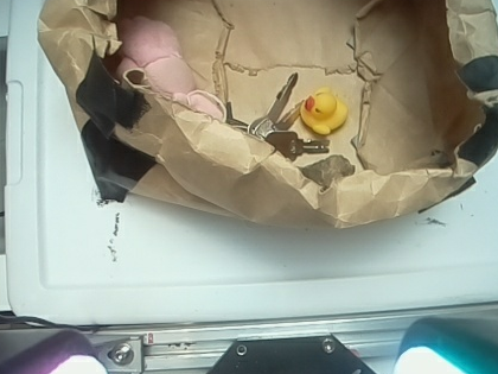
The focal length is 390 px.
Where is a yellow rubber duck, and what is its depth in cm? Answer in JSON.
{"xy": [324, 112], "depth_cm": 27.3}
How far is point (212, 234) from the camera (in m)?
0.289
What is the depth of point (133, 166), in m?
0.233
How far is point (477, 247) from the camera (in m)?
0.287
